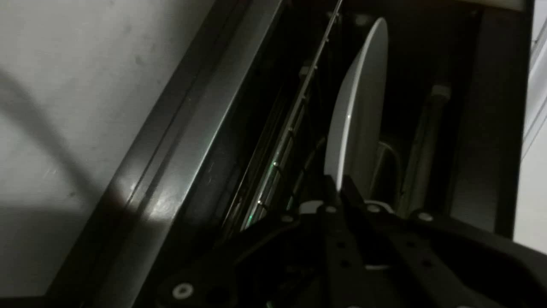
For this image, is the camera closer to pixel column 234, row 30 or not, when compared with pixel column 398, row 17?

Yes.

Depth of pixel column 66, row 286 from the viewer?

0.137 meters.

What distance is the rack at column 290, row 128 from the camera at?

0.188 meters.

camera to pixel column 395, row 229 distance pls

0.104 meters.

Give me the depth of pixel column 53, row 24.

0.129 meters.

